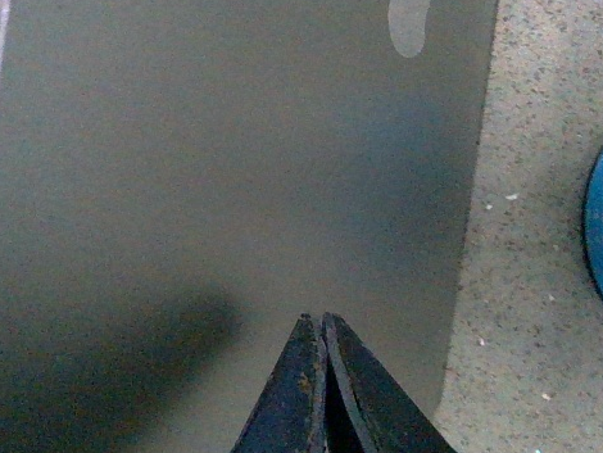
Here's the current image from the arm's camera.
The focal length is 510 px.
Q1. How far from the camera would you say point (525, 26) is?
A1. 24.8 cm

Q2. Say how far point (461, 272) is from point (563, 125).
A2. 8.8 cm

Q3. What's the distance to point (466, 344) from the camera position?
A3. 24.7 cm

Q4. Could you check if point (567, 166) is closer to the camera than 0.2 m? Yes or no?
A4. no

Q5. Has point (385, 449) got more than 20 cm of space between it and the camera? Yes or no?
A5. no

